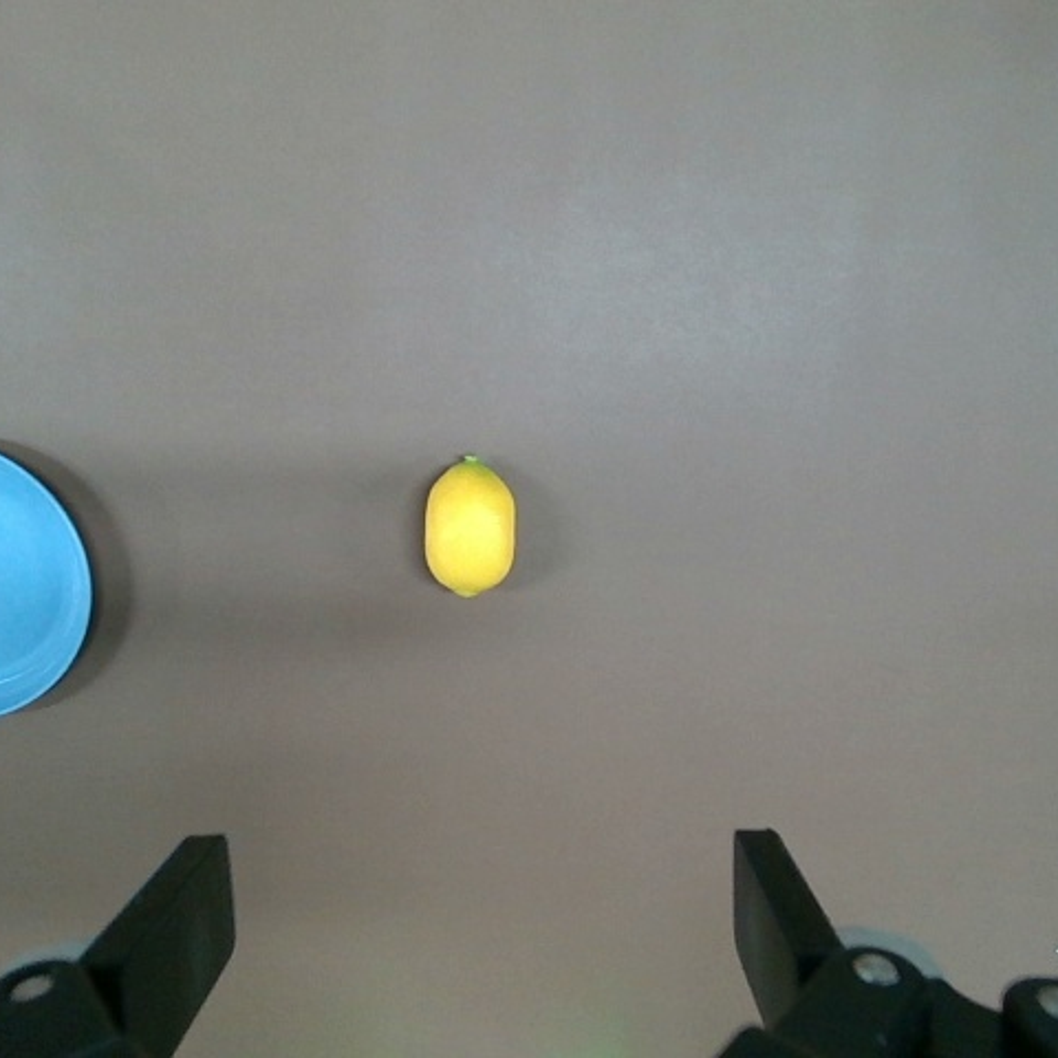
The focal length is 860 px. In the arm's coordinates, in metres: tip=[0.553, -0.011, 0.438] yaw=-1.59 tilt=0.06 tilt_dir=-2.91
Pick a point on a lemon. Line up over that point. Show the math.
Lemon: pixel (470, 527)
Where the gripper would land: (507, 519)
Error right in the image ≈ -0.023 m
Error up in the image ≈ -0.004 m
Image right, in the arm's axes = (cos(yaw), sin(yaw)) = (cos(-1.59), sin(-1.59)) = (-0.019, -1.000)
Image up, in the arm's axes = (-sin(yaw), cos(yaw)) = (1.000, -0.019)
Move = error right * image right + error up * image up = -0.023 * (-0.019, -1.000) + (-0.004) * (1.000, -0.019) = (-0.004, 0.023) m
Target = tip + move = (0.553, -0.011) + (-0.004, 0.023) = (0.549, 0.012) m
Distance to move = sqrt((-0.004)^2 + 0.023^2) = 0.023 m
Already lined up (within 0.02 m)? 0.023 >= 0.02, so no
